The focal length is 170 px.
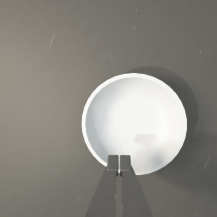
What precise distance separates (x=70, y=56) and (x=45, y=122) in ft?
0.233

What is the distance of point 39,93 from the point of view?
0.175 meters

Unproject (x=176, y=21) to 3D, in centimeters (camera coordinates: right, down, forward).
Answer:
(5.8, -7.5, 14.6)

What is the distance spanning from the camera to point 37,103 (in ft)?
0.582

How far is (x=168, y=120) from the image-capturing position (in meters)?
0.151

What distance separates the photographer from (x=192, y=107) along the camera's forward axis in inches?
6.07

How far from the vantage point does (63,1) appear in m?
0.158

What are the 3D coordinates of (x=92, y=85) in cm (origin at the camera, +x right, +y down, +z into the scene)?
(-1.6, -2.2, 16.6)

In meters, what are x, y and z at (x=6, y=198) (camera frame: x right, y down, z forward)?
(-0.114, 0.102, 0.201)

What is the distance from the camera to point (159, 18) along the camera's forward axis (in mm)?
147

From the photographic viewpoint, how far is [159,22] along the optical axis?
0.148 m

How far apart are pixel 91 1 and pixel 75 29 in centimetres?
2.7

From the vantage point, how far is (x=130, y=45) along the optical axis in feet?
0.508

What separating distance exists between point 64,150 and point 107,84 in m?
0.086

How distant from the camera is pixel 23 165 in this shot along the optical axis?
7.51 inches
